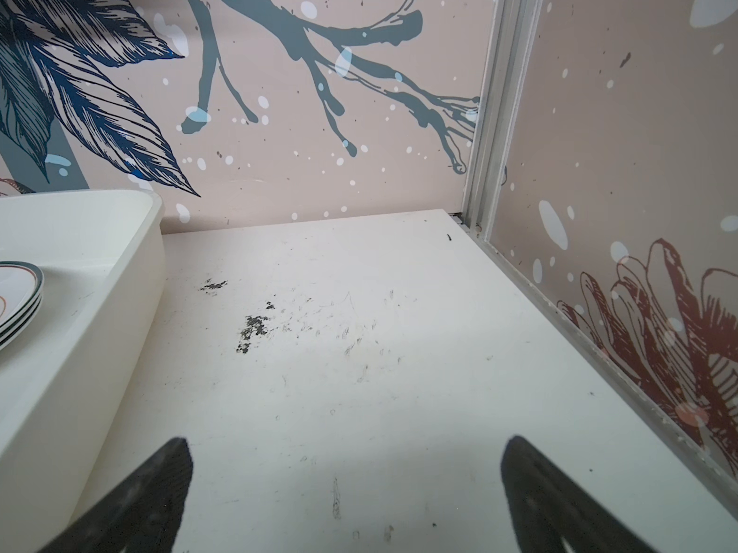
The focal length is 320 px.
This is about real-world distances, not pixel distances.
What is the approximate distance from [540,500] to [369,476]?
142mm

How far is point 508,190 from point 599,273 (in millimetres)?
177

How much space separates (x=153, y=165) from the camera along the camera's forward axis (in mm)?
417

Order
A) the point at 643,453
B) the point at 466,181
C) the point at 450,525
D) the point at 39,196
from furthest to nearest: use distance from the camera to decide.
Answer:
the point at 466,181
the point at 39,196
the point at 643,453
the point at 450,525

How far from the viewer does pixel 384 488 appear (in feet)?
0.637

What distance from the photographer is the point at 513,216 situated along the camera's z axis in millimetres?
463

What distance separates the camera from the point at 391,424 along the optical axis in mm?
227

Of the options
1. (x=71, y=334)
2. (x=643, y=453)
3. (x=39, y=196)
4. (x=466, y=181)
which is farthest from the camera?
(x=466, y=181)

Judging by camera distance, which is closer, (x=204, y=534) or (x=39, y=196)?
(x=204, y=534)

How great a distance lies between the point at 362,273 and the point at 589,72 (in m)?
0.291

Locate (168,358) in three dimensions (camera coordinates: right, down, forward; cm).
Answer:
(-17.3, 6.6, 26.2)

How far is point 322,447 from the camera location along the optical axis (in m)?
0.212

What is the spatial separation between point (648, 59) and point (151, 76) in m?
0.506

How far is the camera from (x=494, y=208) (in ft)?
1.655

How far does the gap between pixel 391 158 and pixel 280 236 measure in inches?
7.86

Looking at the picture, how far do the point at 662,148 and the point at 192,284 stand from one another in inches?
17.70

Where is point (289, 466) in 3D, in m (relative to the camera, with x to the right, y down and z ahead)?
(-0.052, 0.114, 0.200)

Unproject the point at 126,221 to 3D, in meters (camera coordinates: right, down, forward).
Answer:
(-0.271, -0.058, 0.333)

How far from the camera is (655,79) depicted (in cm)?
26.0

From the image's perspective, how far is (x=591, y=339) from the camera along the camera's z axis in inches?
14.08

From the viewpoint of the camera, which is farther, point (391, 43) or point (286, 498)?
point (391, 43)

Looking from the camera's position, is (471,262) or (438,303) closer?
(438,303)

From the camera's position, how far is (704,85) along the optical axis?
23.1 centimetres
